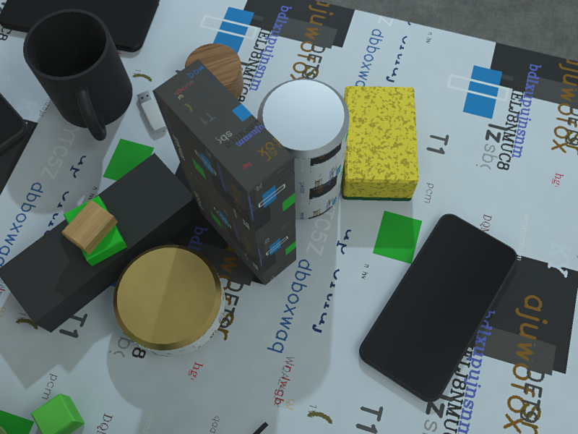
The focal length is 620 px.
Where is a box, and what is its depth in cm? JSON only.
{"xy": [233, 168], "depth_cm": 35.4}
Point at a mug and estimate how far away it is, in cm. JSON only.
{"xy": [72, 54], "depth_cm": 58.4}
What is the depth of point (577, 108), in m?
0.581
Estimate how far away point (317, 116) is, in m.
0.442
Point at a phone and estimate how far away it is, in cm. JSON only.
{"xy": [438, 307], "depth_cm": 50.4}
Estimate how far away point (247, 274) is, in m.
0.526
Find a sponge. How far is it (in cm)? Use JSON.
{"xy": [381, 144], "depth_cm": 52.5}
